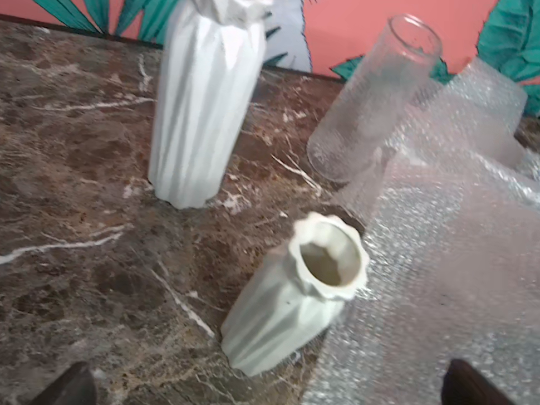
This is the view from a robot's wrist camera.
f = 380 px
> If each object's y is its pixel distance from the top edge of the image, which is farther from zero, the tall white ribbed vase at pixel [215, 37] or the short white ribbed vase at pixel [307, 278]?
The short white ribbed vase
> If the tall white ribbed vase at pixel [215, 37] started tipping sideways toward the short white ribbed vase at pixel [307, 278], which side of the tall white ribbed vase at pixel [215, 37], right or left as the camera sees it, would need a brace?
Right
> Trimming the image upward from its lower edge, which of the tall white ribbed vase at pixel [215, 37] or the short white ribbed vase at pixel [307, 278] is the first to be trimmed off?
The short white ribbed vase
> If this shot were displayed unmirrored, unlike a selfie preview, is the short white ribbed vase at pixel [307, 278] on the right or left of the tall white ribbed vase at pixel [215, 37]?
Right
